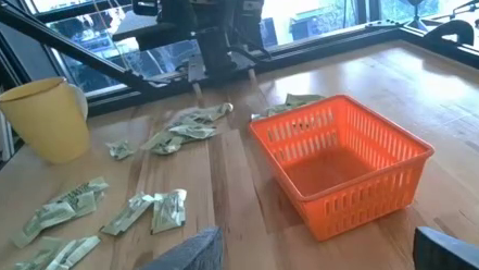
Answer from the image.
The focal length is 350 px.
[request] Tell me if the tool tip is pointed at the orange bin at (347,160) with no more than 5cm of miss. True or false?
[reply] false
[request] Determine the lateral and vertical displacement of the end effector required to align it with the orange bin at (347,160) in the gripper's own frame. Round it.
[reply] right by 2in, then down by 2in
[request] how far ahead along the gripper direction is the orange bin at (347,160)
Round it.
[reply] 10in
